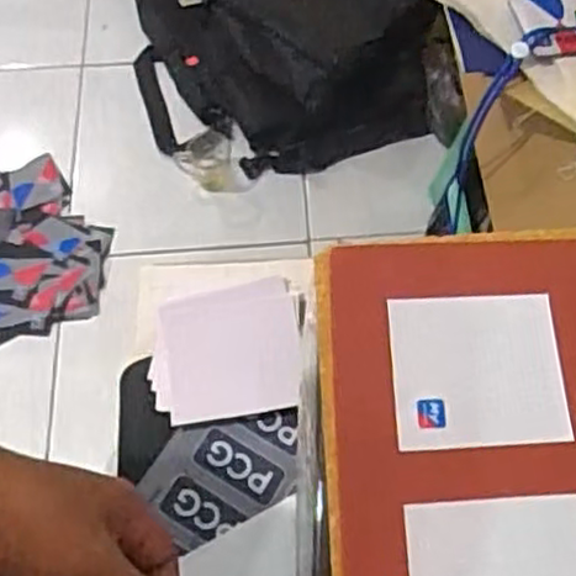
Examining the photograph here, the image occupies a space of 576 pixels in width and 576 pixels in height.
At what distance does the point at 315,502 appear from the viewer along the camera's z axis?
1.560 feet

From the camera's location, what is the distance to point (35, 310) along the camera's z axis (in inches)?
51.71

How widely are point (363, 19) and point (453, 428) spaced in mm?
1064

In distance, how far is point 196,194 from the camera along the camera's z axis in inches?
55.05

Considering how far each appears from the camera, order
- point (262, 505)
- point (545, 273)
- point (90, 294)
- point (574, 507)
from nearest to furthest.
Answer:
point (574, 507) → point (545, 273) → point (262, 505) → point (90, 294)

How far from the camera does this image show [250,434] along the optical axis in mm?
614

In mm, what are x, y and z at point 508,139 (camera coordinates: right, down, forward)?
(210, -140, 753)

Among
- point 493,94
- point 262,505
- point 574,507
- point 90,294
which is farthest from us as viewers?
point 90,294

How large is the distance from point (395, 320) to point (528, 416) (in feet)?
0.31

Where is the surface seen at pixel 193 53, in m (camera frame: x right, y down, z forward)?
(-0.172, -0.425, 1.463)

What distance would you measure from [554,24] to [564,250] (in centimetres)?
29.3

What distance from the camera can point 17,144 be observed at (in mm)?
1493

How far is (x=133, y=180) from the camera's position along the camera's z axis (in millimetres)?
1425

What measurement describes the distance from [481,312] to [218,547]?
0.814 feet

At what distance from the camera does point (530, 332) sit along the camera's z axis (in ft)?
1.61

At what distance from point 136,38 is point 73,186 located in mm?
335

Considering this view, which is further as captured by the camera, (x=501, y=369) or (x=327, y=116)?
(x=327, y=116)

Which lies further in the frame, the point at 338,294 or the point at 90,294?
the point at 90,294

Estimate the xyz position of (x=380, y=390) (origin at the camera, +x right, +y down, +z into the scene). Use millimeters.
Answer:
(54, 58, 477)

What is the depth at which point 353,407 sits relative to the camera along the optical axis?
1.569 ft

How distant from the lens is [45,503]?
1.247 ft

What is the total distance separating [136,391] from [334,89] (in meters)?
0.89

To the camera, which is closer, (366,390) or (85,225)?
(366,390)
